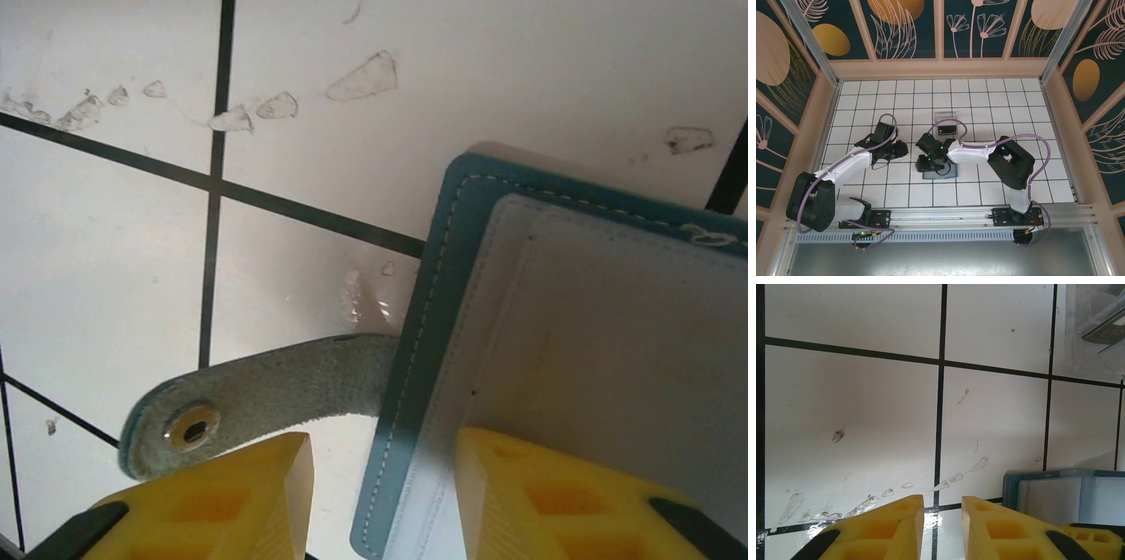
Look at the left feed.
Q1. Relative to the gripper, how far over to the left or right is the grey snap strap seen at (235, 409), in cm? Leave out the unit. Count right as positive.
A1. -2.8

